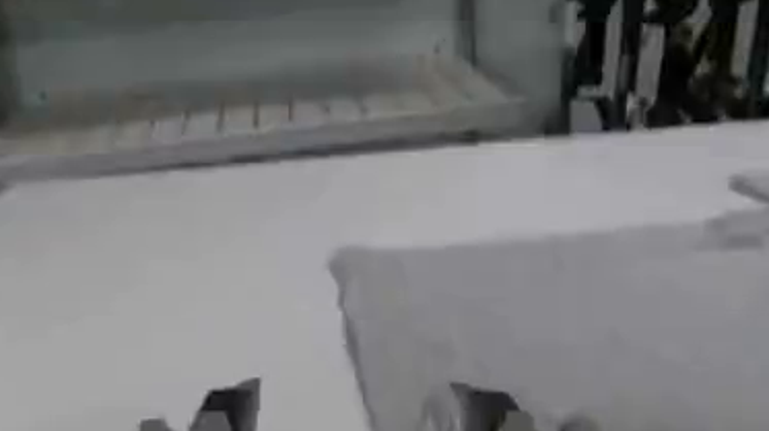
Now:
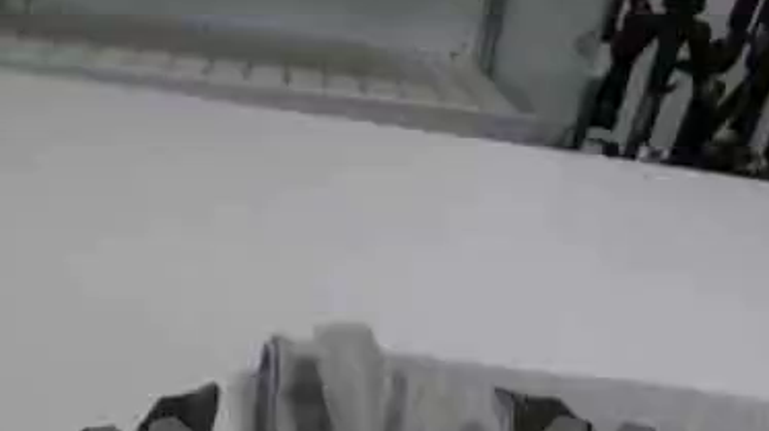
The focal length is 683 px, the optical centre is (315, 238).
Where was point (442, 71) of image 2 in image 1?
[429, 69]
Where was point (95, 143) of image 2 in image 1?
[162, 230]
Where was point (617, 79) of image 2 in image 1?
[592, 40]
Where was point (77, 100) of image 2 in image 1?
[131, 193]
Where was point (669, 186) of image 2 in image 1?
[648, 149]
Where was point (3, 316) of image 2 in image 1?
[152, 392]
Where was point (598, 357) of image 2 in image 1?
[603, 321]
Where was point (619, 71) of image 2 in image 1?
[592, 33]
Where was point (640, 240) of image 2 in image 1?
[627, 208]
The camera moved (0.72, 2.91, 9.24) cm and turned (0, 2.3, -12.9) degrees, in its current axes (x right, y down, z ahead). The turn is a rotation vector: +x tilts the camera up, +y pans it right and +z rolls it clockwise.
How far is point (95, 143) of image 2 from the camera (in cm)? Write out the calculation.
In image 1: (162, 230)
Lens distortion: small
With the camera's turn undone = (162, 230) rotated by (0, -2.3, 12.9) degrees = (139, 193)
Disparity in y = 193 - 143 = 50 px
Pixels from centre = 193 - 238 = -45 px
Depth = (focal length * move down - pixels from centre * move ahead) / disparity = (683 * 2.91 - (-45) * 9.24) / 50 = (1987.53 - (-415.8)) / 50 = 2403.33 / 50 = 48.1 cm
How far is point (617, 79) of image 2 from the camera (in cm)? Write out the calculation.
In image 1: (592, 40)
Lens distortion: small
With the camera's turn undone = (592, 40) rotated by (0, -2.3, 12.9) degrees = (597, 106)
Disparity in y = 106 - 79 = 27 px
Pixels from centre = 106 - 238 = -132 px
Depth = (focal length * move down - pixels from centre * move ahead) / disparity = (683 * 2.91 - (-132) * 9.24) / 27 = (1987.53 - (-1219.68)) / 27 = 3207.21 / 27 = 118.8 cm
